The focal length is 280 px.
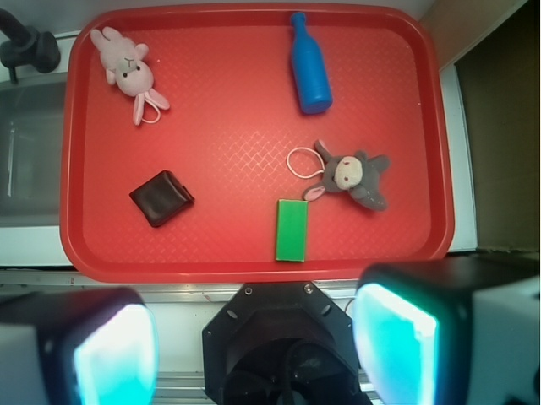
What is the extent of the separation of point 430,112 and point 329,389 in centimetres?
29.1

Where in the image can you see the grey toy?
(354,175)

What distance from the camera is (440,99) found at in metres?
0.290

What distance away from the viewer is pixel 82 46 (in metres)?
0.288

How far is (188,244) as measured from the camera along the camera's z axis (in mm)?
285

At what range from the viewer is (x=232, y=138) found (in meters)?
0.295

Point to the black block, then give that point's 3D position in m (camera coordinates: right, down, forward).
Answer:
[162, 197], at (-0.092, -0.008, 0.271)

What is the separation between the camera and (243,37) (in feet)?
0.997

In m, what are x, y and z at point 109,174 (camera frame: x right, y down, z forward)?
(-0.156, -0.034, 0.289)

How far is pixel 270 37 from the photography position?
0.304 m

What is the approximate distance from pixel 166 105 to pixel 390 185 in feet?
0.827

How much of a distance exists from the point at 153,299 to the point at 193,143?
167 millimetres

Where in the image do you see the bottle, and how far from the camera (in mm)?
(309,65), 277 mm

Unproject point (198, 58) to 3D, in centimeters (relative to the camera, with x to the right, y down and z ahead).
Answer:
(-6.5, -16.3, 30.1)

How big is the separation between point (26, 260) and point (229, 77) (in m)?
0.300

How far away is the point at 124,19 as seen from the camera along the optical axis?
29.2 centimetres

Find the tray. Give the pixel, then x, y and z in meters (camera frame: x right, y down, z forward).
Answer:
(254,267), at (-0.003, 0.061, 0.278)

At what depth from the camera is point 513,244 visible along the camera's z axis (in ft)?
0.841
